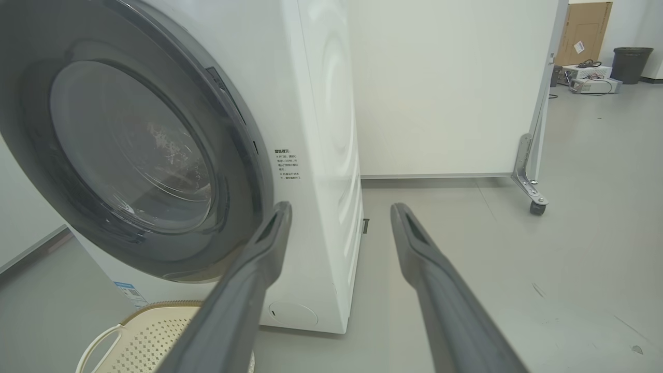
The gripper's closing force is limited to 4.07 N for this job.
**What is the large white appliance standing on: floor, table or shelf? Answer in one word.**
Floor

**Estimate how far from the lens the point located at (320,103) is. Give it in meters.**
About 0.363 m.

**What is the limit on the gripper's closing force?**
The gripper's closing force is limited to 4.07 N.

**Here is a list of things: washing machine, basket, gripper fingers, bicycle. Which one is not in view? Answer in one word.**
Bicycle

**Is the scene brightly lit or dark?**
Brightly lit

